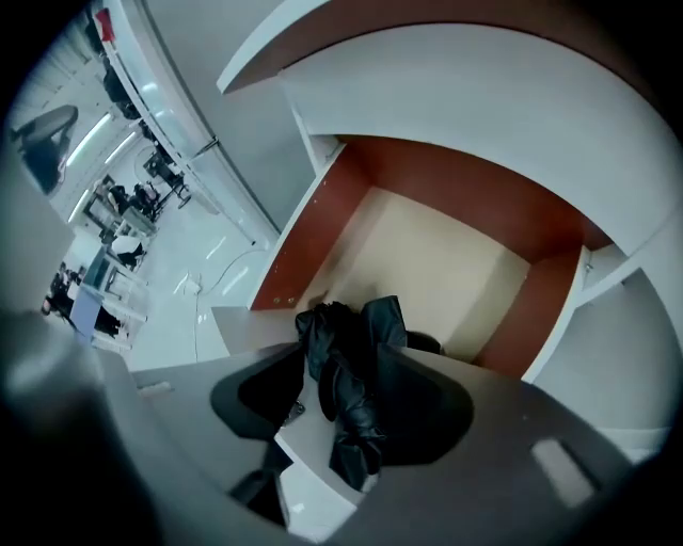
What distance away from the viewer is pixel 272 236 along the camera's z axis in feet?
1.971

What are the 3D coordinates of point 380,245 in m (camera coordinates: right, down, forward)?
(0.059, -0.028, 0.244)

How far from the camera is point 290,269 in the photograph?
0.239m

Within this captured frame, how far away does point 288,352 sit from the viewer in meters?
0.079

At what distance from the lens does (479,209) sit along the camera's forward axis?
0.147 m

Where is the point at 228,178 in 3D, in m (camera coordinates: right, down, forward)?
(-0.319, -0.242, 0.369)

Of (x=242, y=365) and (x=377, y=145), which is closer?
(x=242, y=365)

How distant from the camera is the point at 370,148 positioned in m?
0.169

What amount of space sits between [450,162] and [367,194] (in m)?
0.165

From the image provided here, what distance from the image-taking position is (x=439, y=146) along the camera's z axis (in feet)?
0.347

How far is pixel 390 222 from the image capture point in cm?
24.3

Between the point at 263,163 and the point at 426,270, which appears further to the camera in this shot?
the point at 263,163

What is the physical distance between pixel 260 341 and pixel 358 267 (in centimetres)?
17.6

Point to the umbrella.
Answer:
[347,342]

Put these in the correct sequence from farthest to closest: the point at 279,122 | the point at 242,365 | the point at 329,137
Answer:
1. the point at 279,122
2. the point at 329,137
3. the point at 242,365

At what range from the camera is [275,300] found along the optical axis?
0.252m

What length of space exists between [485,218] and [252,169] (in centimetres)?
56.5

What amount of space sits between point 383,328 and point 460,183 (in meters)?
0.169
